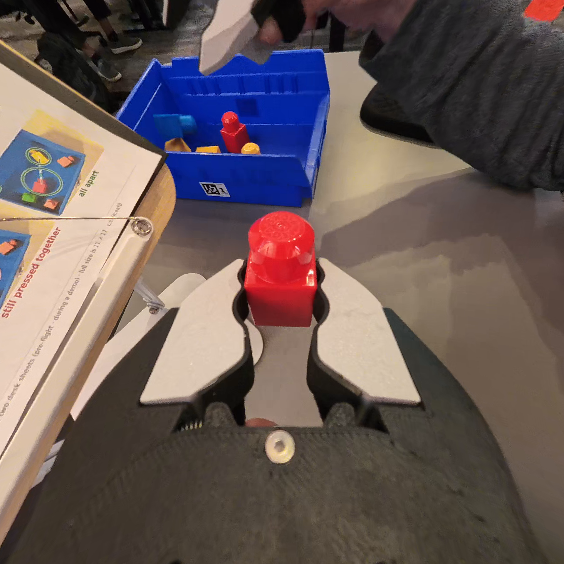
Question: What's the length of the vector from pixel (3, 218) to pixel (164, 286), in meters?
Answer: 0.228 m

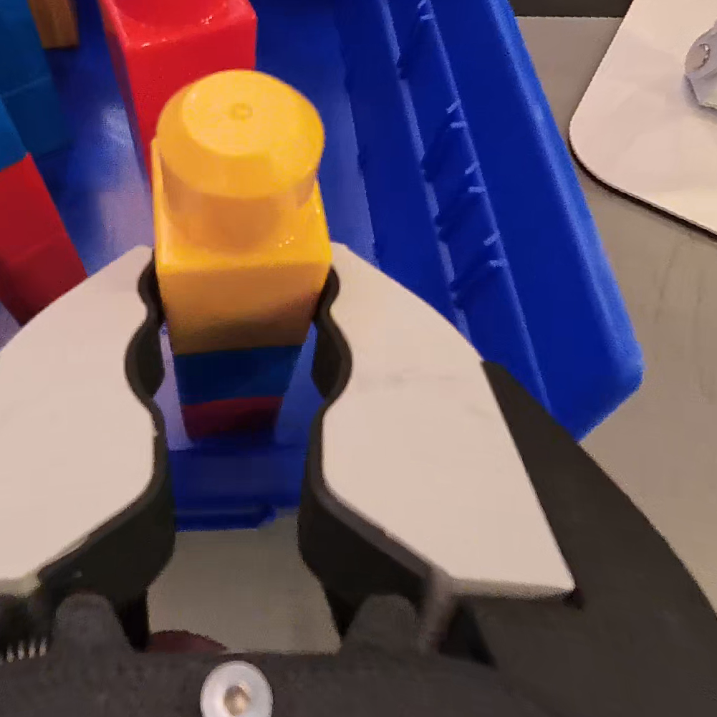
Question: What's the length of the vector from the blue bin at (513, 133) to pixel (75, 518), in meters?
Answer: 0.136 m

